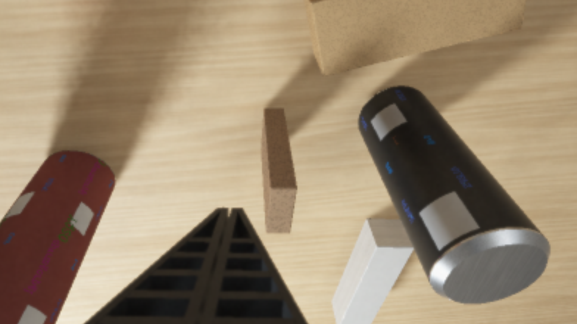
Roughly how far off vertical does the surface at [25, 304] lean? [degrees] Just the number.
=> 0
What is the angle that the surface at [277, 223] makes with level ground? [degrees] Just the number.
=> 0
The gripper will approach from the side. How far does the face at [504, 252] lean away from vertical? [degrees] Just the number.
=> 89
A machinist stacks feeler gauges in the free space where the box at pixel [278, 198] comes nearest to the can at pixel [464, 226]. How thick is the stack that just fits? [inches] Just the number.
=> 2.2
